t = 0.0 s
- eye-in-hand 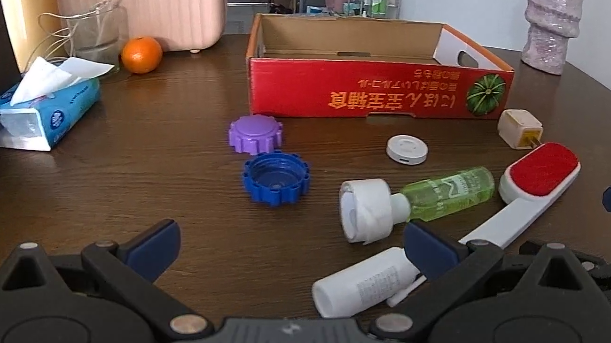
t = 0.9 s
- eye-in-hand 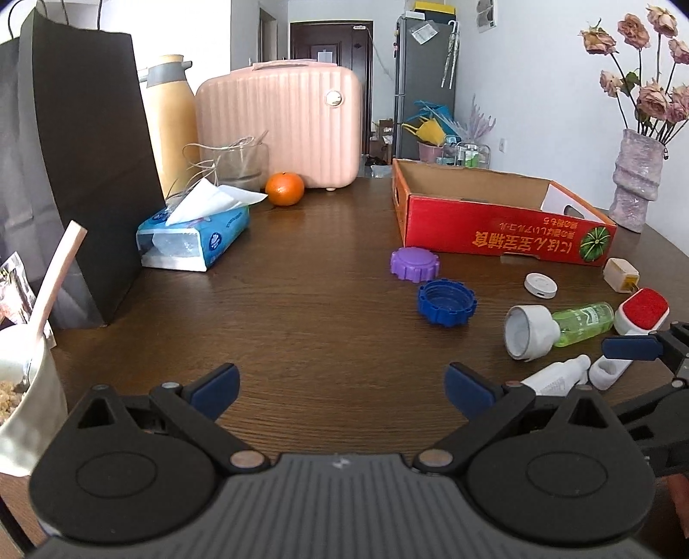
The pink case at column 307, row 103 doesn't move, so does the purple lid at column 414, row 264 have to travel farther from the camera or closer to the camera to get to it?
Farther
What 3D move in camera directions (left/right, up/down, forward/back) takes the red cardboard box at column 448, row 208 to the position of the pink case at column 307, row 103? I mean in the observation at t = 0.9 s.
Left by 18.3 cm, up by 22.2 cm, forward by 13.1 cm
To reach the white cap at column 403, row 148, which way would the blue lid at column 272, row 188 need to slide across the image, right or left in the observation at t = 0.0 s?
Right
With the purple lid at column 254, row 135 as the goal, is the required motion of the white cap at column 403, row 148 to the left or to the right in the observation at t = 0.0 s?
Left
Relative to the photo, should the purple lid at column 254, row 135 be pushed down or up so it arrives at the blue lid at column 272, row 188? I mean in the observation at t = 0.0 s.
Down
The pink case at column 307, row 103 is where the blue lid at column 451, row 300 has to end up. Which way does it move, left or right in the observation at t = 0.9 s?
Left
